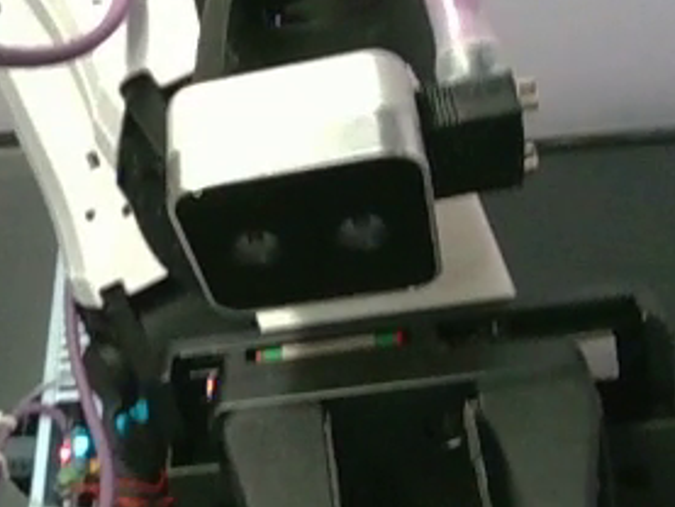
What's the depth to point (118,210) in cm?
49.0
Checking: how far is point (322,3) from my camera right now in cm?
25.5
closer to camera: point (259,54) or point (240,123)?
point (240,123)
